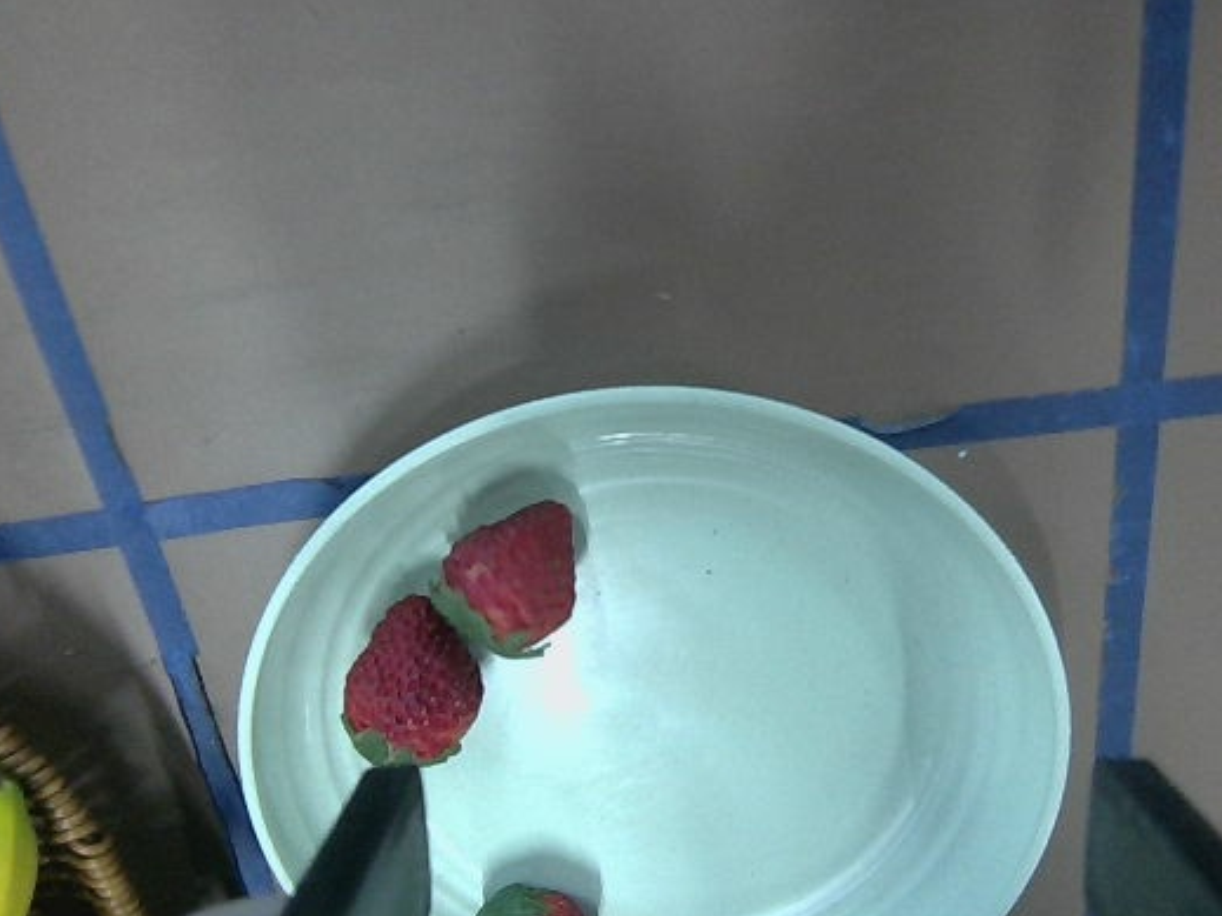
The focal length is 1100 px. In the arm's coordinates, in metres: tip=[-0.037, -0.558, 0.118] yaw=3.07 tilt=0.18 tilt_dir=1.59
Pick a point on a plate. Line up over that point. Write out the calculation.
Plate: at (785, 747)
Going straight down, the gripper lands at: (726, 519)
Offset right in the picture ≈ 0.015 m
Offset up in the picture ≈ -0.067 m
Picture right, in the arm's axes = (cos(yaw), sin(yaw)) = (cos(3.07), sin(3.07)) = (-0.997, 0.072)
Picture up, in the arm's axes = (-sin(yaw), cos(yaw)) = (-0.072, -0.997)
Move = offset right · picture right + offset up · picture up = 0.015 · (-0.997, 0.072) + (-0.067) · (-0.072, -0.997) = (-0.010, 0.068) m
New position = tip + move = (-0.037, -0.558) + (-0.010, 0.068) = (-0.047, -0.490) m
Length of the move = √((-0.010)² + 0.068²) = 0.069 m
Lined up already (within 0.02 m)? 0.069 ≥ 0.02, so no
